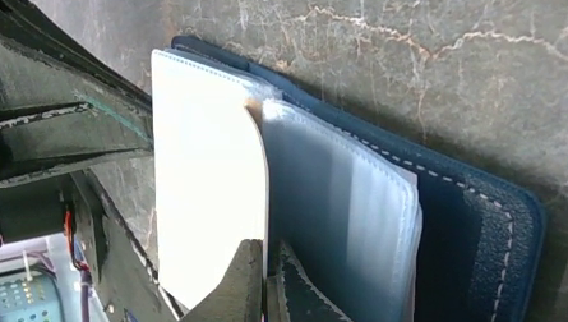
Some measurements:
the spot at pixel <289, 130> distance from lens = 13.4 centimeters
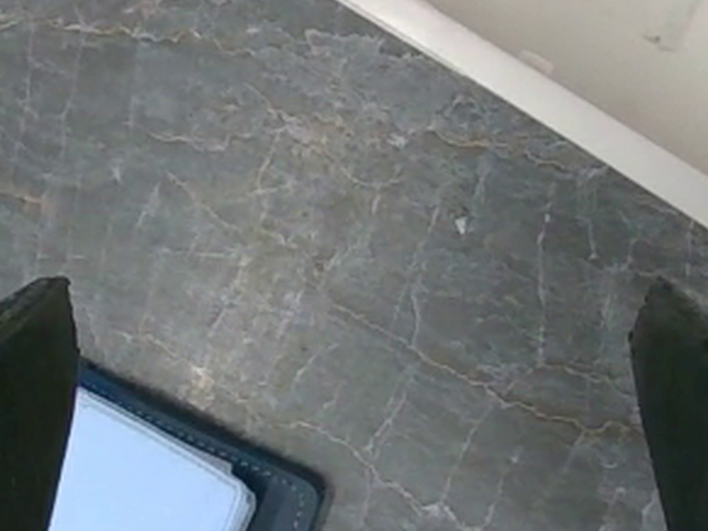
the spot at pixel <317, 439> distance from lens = 26.3 centimeters
